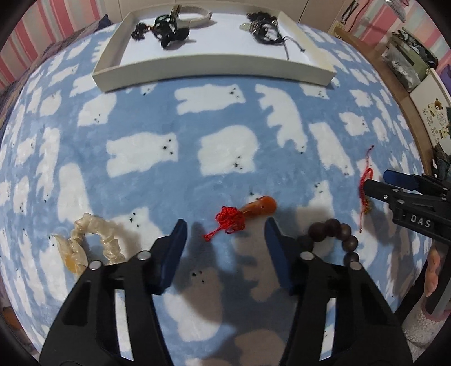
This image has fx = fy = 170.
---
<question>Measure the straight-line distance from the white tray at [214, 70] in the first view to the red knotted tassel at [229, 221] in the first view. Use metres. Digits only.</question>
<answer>0.166</answer>
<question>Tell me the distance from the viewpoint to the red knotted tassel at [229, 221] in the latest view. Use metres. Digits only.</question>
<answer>0.135</answer>
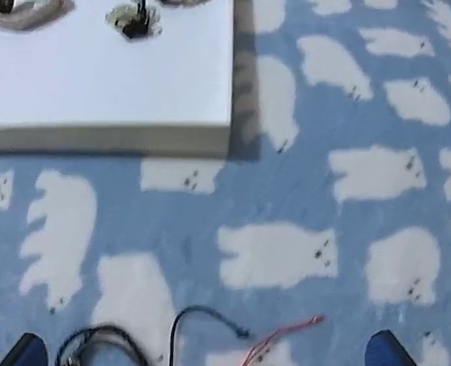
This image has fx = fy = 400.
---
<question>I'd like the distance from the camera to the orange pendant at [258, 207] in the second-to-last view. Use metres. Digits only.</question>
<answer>0.144</answer>
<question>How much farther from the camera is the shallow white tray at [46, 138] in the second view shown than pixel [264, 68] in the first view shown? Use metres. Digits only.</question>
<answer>0.072</answer>
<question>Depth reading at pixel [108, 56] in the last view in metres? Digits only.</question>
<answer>0.318</answer>
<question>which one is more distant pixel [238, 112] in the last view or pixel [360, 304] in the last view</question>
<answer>pixel [238, 112] in the last view</answer>
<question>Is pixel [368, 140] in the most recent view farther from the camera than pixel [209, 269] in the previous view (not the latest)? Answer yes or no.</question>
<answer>Yes.</answer>
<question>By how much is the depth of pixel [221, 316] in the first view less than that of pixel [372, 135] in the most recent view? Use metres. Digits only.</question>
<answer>0.167</answer>
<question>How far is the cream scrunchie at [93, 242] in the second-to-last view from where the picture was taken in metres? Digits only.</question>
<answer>0.119</answer>
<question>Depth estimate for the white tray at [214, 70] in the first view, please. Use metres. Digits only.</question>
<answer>0.175</answer>
